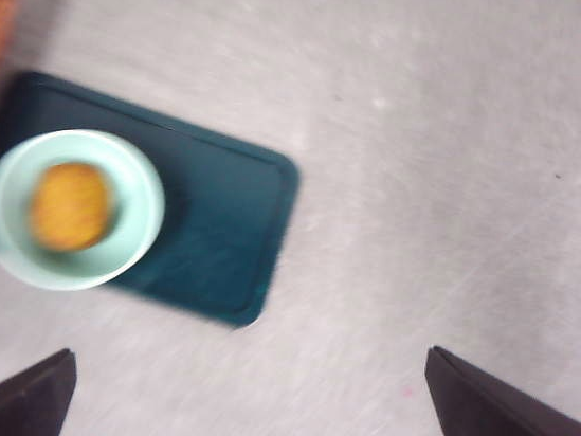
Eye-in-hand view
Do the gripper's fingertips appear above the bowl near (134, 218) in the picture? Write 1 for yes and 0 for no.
0
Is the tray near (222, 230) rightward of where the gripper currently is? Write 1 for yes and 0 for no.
0
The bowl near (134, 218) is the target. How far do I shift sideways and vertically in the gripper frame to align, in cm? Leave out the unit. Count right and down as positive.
(-9.3, 4.3)
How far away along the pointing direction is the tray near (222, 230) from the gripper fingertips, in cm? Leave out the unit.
28.8
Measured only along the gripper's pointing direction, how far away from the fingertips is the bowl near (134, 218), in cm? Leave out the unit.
25.9
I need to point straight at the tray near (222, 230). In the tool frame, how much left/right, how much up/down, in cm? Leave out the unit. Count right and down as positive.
(-2.5, 6.3)
